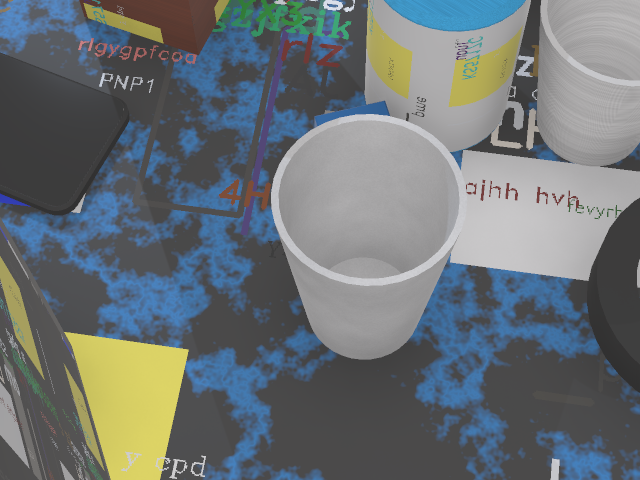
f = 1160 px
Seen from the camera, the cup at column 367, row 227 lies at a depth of 538 mm.
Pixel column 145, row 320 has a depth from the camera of 551 mm.
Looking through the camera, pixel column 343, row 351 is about 534 mm away.
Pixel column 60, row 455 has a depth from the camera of 290 mm.
